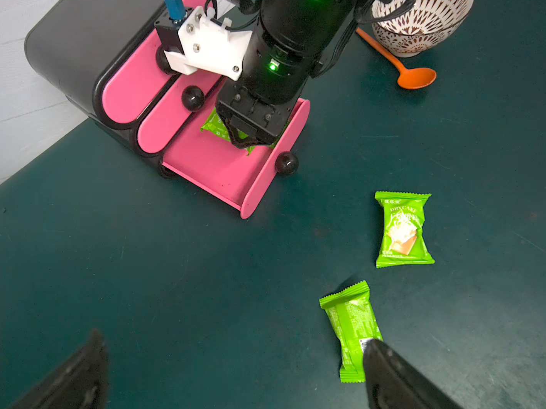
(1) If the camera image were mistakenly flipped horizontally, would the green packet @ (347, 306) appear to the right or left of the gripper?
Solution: left
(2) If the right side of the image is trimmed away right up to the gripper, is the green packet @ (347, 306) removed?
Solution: yes
